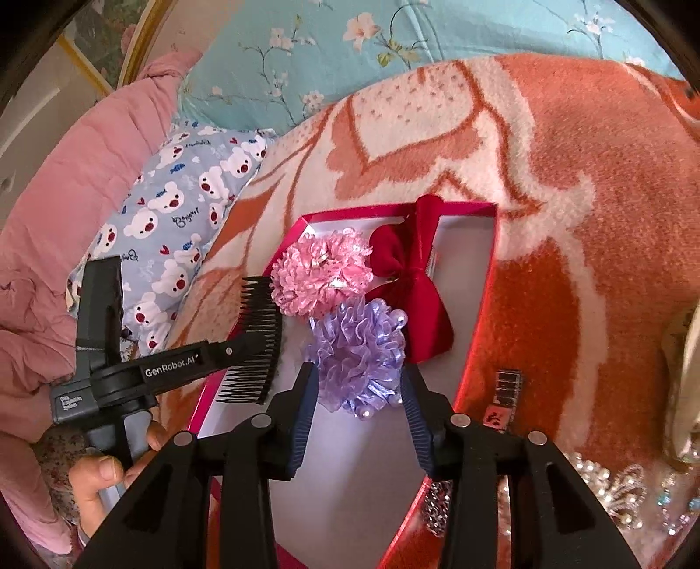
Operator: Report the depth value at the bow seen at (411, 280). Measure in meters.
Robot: Approximately 0.173 meters.
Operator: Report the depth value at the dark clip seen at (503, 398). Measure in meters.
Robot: Approximately 0.135 meters.
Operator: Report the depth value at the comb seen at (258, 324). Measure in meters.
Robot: Approximately 0.239 meters.
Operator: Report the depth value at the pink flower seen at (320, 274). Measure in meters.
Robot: Approximately 0.216 meters.
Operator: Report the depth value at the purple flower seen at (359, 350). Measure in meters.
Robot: Approximately 0.157 meters.
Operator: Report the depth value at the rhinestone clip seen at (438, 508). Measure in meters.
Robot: Approximately 0.118 meters.
